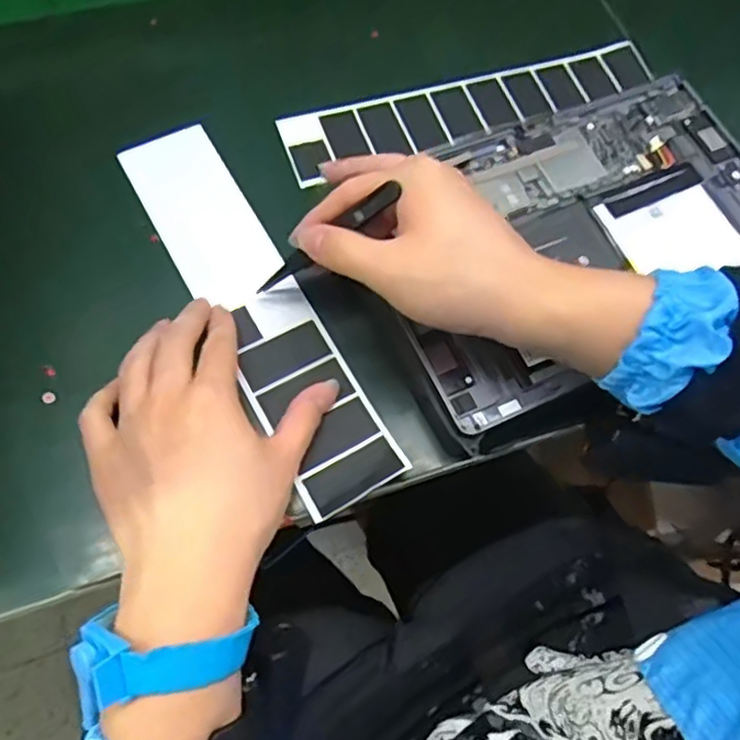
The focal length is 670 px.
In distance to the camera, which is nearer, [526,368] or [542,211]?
[526,368]

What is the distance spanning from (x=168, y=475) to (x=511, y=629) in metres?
0.274

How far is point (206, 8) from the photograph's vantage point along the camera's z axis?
0.467 m

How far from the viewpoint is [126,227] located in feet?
1.321

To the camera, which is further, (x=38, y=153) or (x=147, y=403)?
(x=38, y=153)

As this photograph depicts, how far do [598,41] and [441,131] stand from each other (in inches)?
6.35

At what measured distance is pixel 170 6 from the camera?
1.529 feet

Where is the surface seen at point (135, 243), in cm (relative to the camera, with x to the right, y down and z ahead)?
(-14.0, -7.6, 39.9)

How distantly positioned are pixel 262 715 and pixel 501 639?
0.193 meters

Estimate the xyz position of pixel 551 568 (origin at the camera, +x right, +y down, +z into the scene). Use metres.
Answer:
(0.133, 0.145, 0.488)

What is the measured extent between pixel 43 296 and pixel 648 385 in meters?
0.323

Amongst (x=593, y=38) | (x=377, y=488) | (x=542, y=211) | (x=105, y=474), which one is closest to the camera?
(x=105, y=474)

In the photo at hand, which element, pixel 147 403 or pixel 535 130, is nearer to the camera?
pixel 147 403

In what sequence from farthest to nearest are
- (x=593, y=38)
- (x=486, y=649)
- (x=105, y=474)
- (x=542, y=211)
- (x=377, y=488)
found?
1. (x=593, y=38)
2. (x=486, y=649)
3. (x=542, y=211)
4. (x=377, y=488)
5. (x=105, y=474)

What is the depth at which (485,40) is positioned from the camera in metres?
0.495

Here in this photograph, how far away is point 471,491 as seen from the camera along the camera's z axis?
1.902ft

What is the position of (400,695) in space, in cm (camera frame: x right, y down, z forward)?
(2.0, 21.1, 43.2)

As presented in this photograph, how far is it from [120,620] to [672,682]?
0.235 m

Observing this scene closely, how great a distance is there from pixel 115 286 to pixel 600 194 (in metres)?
0.292

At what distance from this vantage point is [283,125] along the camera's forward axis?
43.9 cm

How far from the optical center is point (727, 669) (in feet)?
0.845

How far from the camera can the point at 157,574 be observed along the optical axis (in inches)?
10.88

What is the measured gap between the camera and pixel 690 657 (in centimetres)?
28.3
